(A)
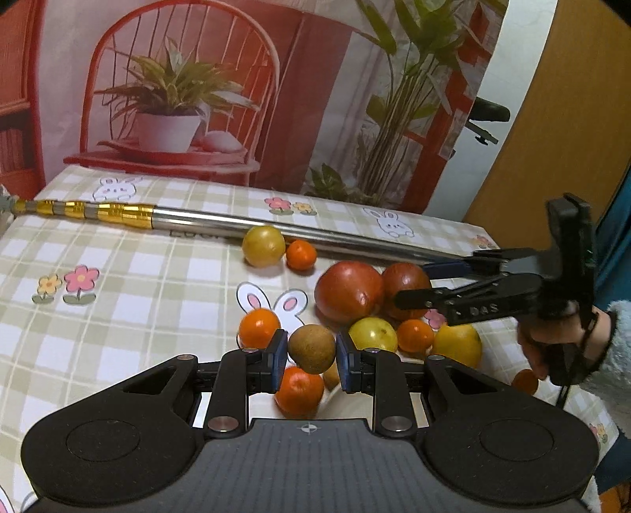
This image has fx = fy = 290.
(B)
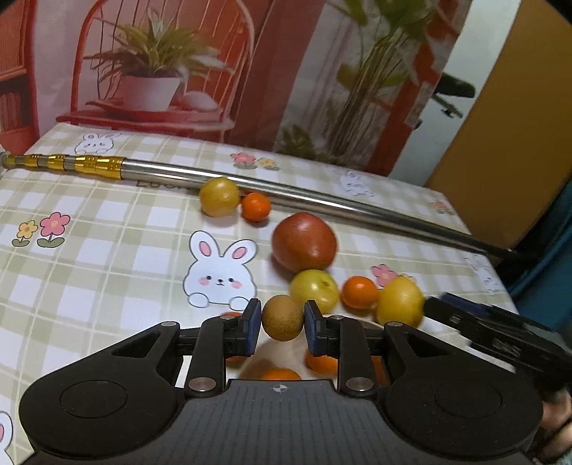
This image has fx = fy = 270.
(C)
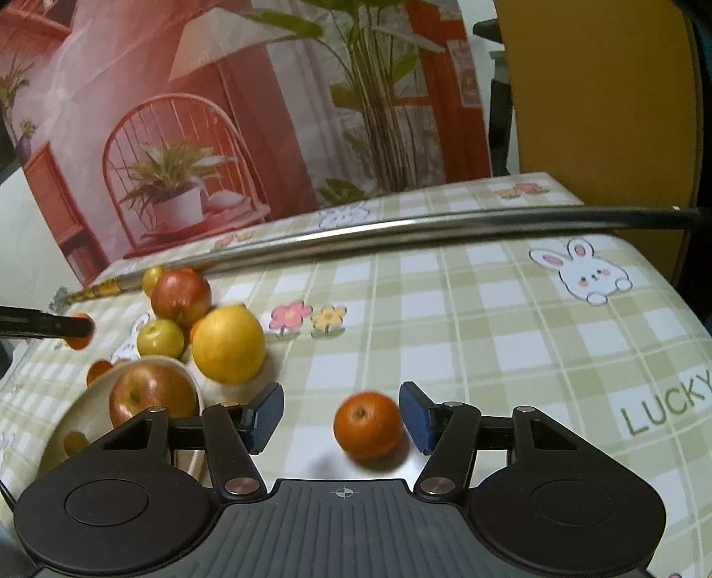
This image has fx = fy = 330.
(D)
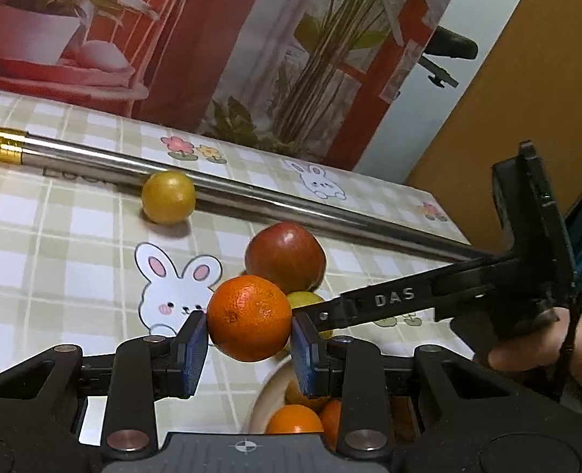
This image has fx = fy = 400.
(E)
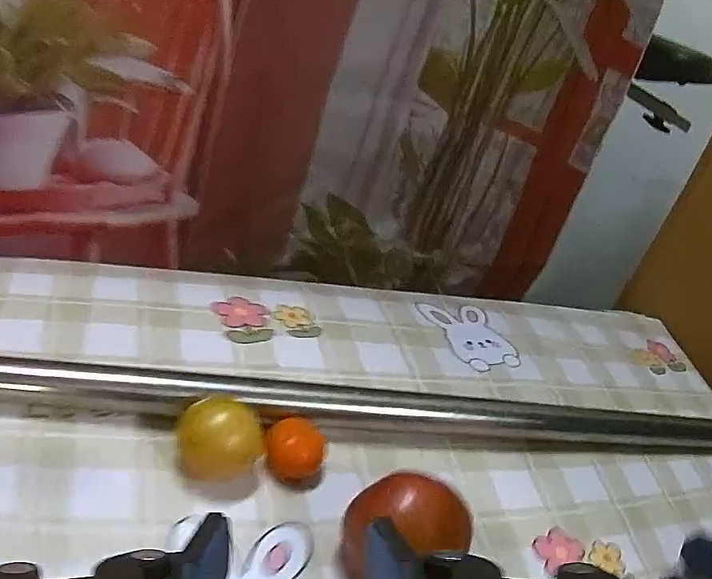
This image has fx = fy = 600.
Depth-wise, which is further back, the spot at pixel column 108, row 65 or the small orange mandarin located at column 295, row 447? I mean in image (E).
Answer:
Looks like the spot at pixel column 108, row 65.
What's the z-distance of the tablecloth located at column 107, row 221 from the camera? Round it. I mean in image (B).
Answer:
The camera is 26cm from the tablecloth located at column 107, row 221.
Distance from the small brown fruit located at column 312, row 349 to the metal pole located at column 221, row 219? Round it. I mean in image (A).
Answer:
My estimate is 24cm.
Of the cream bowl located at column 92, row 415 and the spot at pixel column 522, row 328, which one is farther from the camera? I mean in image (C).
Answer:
I'd go with the cream bowl located at column 92, row 415.
